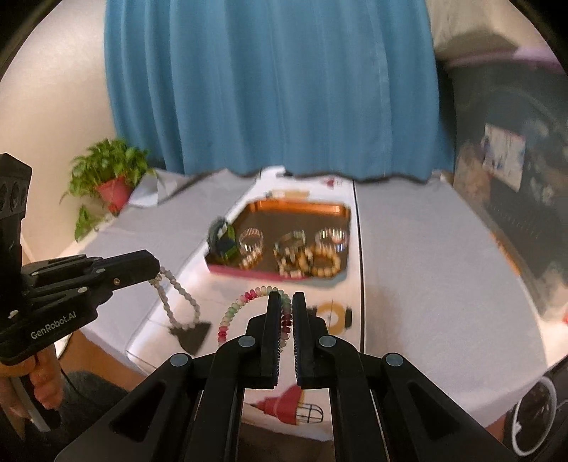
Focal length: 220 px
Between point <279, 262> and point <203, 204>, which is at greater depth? point <203, 204>
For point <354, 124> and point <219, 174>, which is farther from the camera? point <219, 174>
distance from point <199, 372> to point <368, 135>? about 24.5in
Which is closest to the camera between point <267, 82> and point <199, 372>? point <199, 372>
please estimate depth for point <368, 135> about 20.4in
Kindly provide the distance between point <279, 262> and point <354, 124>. about 17.2in
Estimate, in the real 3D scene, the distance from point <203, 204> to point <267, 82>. about 17.3in
